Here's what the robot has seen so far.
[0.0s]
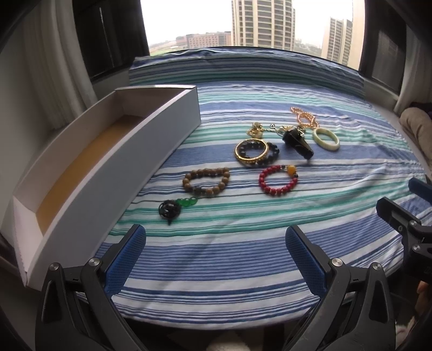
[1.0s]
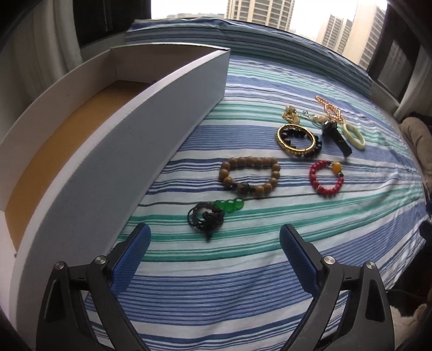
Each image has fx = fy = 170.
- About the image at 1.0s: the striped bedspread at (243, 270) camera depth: 14.5cm.
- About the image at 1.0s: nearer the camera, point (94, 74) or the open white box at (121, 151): The open white box at (121, 151).
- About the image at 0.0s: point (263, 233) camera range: 22.3cm.
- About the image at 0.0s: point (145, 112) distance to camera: 43.4cm.
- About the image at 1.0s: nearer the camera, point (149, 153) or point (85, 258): Point (85, 258).
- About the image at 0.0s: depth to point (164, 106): 27.4cm.
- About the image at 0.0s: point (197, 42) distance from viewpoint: 62.0cm.
